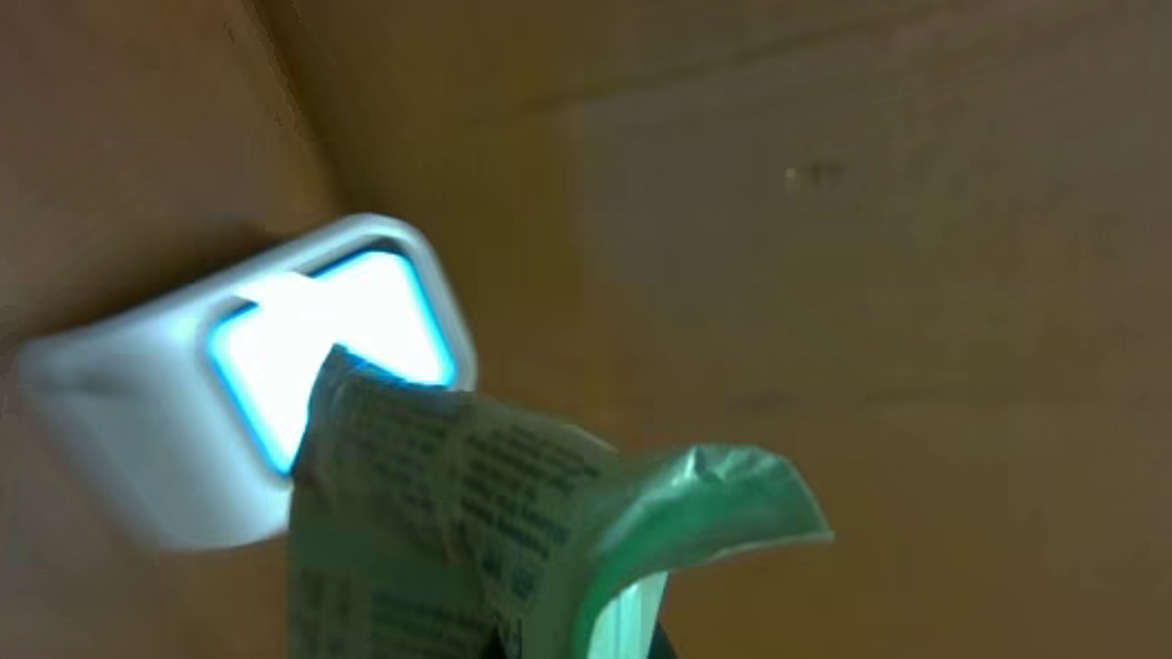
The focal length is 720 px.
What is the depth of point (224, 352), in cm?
23.8
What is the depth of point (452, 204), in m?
0.361
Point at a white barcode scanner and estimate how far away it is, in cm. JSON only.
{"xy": [169, 388], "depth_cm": 24.5}
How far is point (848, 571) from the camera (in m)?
0.362
